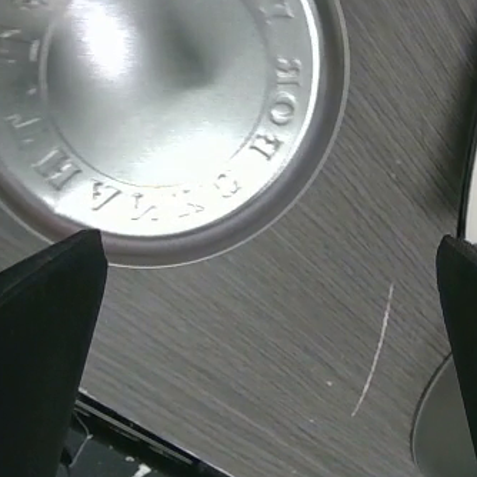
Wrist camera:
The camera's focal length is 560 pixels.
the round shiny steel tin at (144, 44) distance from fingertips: 3.6 in
